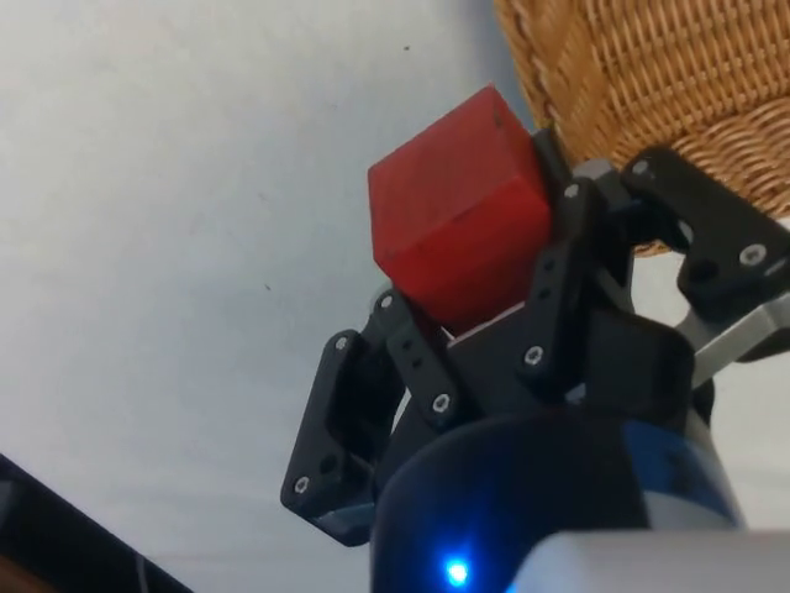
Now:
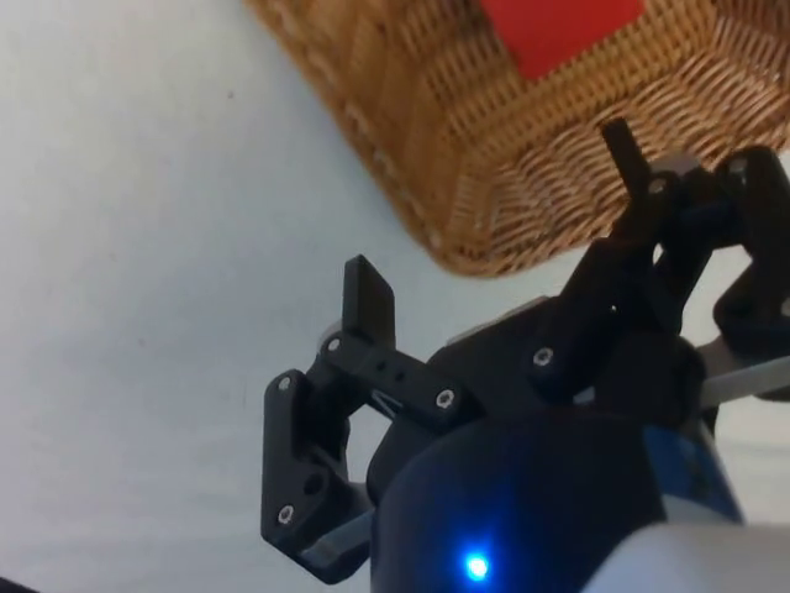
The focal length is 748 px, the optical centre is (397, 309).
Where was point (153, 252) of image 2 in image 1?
[300, 196]
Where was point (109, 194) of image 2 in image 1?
[274, 132]
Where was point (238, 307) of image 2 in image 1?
[365, 263]
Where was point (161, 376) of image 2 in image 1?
[278, 323]
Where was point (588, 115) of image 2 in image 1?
[747, 108]
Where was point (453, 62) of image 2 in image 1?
[627, 36]
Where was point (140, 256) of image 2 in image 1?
[287, 198]
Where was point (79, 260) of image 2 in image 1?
[232, 193]
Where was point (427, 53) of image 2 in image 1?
[604, 24]
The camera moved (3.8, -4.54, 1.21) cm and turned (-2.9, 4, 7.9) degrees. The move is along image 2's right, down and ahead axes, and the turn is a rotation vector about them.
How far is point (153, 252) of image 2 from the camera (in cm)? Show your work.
Match in image 1: (300, 196)
Lens distortion: small
Corrected for the turn = (300, 196) rotated by (2.9, -4, -7.9) degrees = (228, 174)
Shift in y = 174 − 252 = -78 px
Pixels from centre = 174 − 309 = -135 px
Depth = (focal length × move down − pixels from centre × move ahead) / shift = (748 × (-4.54) − (-135) × 1.21) / (-78) = (-3395.92 − (-163.35)) / (-78) = -3232.57 / (-78) = 41.4 cm
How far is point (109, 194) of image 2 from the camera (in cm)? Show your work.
Match in image 1: (274, 132)
Lens distortion: small
Corrected for the turn = (274, 132) rotated by (2.9, -4, -7.9) degrees = (191, 111)
Shift in y = 111 − 194 = -83 px
Pixels from centre = 111 − 309 = -198 px
Depth = (focal length × move down − pixels from centre × move ahead) / shift = (748 × (-4.54) − (-198) × 1.21) / (-83) = (-3395.92 − (-239.58)) / (-83) = -3156.34 / (-83) = 38.0 cm
